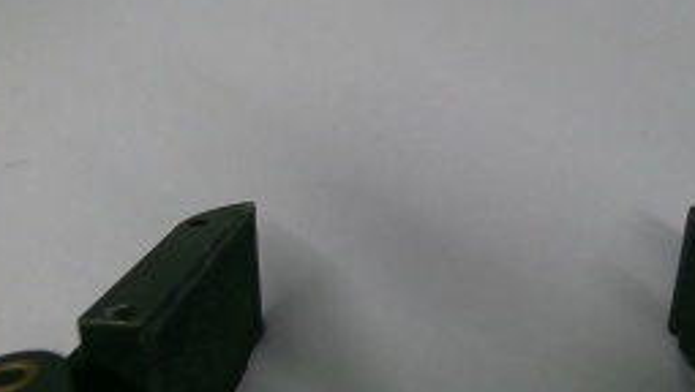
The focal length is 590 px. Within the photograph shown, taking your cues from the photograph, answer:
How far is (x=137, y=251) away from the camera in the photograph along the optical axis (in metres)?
0.098

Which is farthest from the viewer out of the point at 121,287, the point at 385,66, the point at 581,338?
the point at 385,66

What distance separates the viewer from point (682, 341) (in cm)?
8.2

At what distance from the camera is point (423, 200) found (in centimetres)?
9.9

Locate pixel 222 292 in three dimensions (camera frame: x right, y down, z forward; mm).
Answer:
(-16, 12, 77)

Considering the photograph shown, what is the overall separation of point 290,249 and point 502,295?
35 millimetres

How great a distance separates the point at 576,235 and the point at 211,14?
0.312 ft

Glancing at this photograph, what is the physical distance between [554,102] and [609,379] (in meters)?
0.052

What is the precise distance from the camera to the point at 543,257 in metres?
0.092

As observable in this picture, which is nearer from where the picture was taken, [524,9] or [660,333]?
[660,333]

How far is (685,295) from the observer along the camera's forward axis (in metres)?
0.081

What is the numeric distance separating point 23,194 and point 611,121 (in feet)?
0.344

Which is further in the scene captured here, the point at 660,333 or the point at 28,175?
the point at 28,175

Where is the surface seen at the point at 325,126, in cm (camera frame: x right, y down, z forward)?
(-0.4, -1.3, 11.0)

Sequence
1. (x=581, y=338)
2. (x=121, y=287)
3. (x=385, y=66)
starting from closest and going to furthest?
(x=121, y=287), (x=581, y=338), (x=385, y=66)

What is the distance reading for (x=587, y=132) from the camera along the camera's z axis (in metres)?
0.105

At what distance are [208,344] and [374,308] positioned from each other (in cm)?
3.9

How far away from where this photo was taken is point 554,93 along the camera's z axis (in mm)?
112

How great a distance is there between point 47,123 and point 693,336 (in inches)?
4.53

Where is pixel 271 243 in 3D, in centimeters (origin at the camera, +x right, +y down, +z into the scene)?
(-1.2, 0.8, 9.7)

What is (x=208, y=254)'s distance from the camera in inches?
2.99

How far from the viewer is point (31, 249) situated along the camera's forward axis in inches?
3.95
